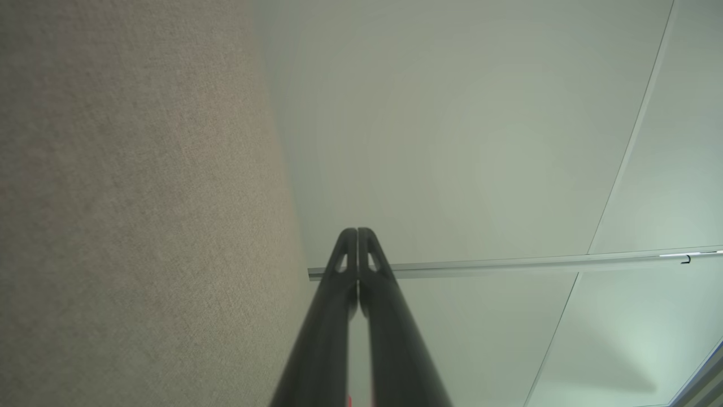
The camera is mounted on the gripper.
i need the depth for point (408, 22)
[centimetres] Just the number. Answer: 62.1
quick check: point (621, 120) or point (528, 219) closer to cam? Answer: point (621, 120)
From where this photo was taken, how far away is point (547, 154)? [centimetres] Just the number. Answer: 74.3
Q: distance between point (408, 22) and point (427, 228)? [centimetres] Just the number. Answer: 56.3
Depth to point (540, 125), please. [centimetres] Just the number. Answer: 71.0
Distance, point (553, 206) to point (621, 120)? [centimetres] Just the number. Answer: 26.9
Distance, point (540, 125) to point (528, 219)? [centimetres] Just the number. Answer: 28.4
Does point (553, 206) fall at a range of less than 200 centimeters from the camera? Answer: Yes
